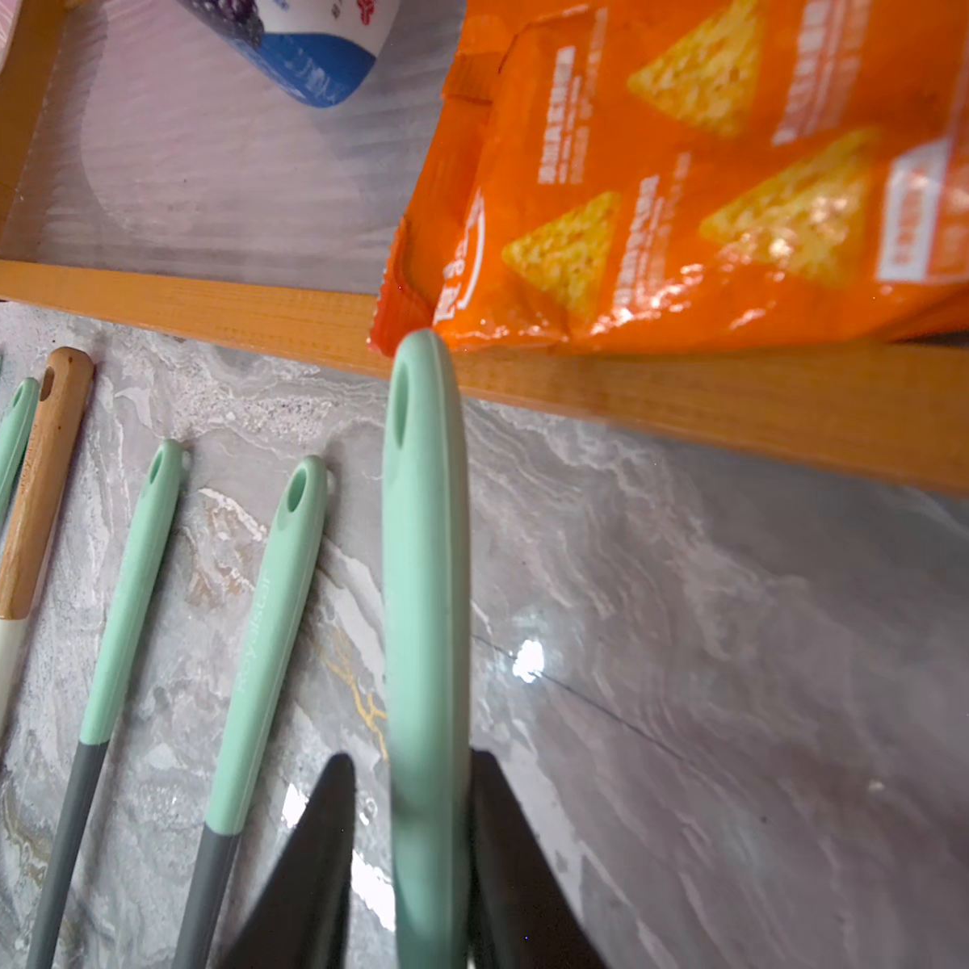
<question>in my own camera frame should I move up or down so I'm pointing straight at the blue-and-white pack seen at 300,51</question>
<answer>up</answer>
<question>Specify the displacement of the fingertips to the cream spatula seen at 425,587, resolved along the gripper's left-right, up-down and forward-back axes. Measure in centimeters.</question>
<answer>right 0.2cm; up 4.1cm; back 0.1cm</answer>
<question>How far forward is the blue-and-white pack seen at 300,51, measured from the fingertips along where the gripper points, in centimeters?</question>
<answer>about 12.8cm</answer>
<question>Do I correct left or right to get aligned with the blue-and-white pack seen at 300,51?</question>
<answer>left</answer>
